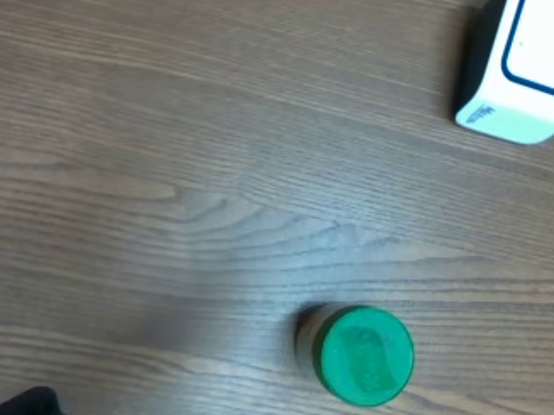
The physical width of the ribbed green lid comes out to 0.07 m.
